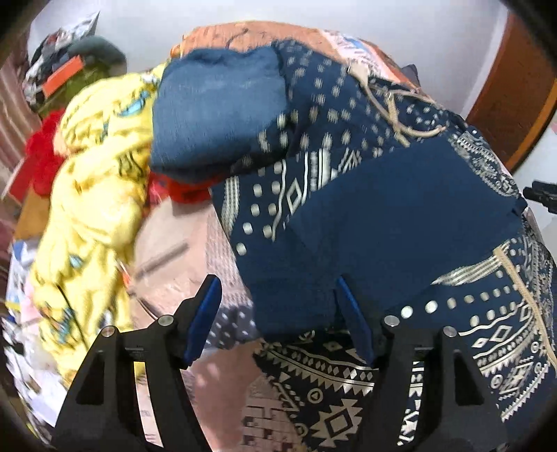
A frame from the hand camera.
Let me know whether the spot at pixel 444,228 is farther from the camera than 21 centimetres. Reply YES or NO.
NO
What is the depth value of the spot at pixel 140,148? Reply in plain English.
The depth is 25 centimetres.
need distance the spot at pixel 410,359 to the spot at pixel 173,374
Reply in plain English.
Approximately 8 centimetres.
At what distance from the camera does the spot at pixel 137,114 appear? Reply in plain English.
It's roughly 24 centimetres from the lens.
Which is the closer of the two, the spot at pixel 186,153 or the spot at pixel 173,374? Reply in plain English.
It looks like the spot at pixel 173,374 is nearer.
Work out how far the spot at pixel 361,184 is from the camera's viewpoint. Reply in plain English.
The camera is 17 centimetres from the spot at pixel 361,184.
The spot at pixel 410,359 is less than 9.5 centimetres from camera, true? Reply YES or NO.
YES
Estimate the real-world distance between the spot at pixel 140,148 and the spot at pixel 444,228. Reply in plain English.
Somewhere around 37 centimetres.
